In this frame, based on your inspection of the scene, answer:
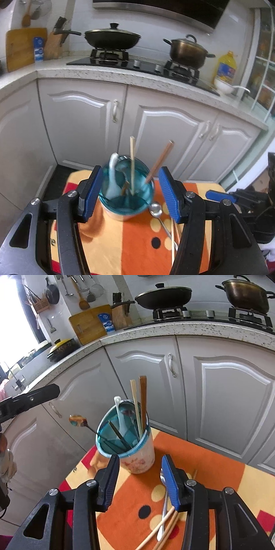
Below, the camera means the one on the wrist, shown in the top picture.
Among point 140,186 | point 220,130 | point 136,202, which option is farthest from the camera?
point 220,130

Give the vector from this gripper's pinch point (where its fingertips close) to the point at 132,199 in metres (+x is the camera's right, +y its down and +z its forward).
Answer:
(-0.002, 0.100, 0.135)

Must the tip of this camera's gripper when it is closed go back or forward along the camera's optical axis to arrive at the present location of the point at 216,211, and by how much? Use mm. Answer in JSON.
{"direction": "back", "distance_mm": 71}

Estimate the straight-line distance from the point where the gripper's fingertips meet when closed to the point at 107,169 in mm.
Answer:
155

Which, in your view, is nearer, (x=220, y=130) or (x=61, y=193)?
(x=220, y=130)

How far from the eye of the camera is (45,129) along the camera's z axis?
0.638 m

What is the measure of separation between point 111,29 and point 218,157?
95.3cm

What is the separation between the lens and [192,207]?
0.062 meters

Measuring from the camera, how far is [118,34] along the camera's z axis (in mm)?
471

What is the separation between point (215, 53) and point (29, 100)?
1.313 m

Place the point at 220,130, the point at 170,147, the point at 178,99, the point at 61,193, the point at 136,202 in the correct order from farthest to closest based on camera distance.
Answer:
the point at 61,193
the point at 220,130
the point at 178,99
the point at 136,202
the point at 170,147

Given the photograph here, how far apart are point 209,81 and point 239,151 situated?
2.032 ft

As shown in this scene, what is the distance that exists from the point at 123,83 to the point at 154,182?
1.253 feet

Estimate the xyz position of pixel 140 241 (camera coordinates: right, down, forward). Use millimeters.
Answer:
(11, 267, 256)

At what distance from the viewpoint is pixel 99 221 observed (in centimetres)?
28.0

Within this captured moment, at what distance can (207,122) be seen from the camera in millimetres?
574

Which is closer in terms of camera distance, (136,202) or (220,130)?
(136,202)

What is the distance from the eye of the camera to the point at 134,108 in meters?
0.553

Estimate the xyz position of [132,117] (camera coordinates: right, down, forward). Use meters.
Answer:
(-0.022, -0.089, 0.582)

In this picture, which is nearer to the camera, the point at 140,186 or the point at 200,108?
the point at 140,186

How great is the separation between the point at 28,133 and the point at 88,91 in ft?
1.234

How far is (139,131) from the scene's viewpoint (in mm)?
629

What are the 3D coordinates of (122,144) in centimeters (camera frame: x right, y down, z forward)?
(-7.9, 3.9, 68.9)

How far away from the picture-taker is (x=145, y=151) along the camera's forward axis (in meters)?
0.712

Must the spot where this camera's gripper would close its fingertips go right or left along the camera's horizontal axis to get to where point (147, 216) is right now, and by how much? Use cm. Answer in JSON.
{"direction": "right", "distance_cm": 3.8}

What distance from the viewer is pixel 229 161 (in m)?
0.770

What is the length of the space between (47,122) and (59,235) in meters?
0.749
